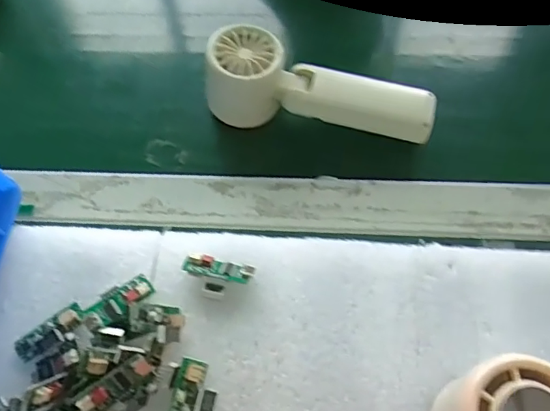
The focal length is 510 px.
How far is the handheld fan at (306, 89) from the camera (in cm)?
36.7
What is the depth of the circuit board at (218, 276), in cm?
28.6
